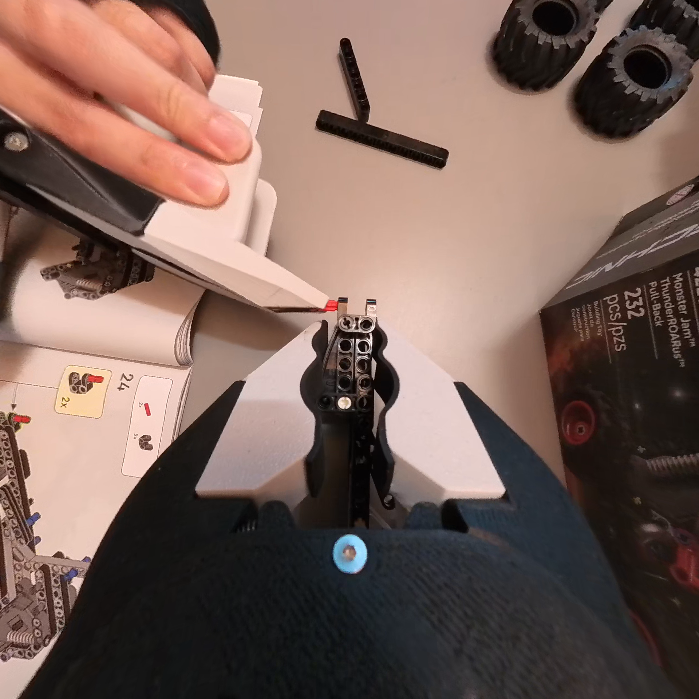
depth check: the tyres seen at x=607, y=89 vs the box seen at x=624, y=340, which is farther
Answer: tyres
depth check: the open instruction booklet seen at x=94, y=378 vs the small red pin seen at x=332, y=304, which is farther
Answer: open instruction booklet
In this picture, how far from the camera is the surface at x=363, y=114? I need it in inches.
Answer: 7.4
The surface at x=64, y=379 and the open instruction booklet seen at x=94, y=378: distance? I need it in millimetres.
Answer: 16
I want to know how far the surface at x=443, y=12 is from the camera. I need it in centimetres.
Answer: 20.5
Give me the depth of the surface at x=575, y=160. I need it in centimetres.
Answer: 19.4
